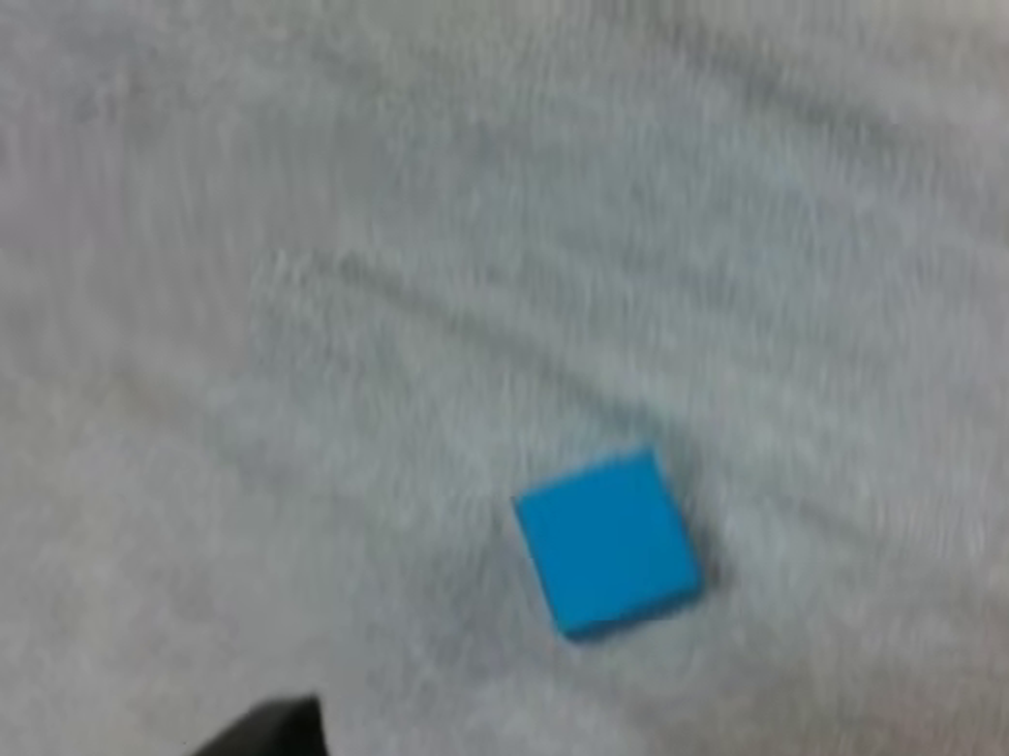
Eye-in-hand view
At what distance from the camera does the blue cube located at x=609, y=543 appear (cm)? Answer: 30.8 centimetres
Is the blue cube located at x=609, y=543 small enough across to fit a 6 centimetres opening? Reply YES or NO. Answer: YES
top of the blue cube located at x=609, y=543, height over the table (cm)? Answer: 3.7 centimetres
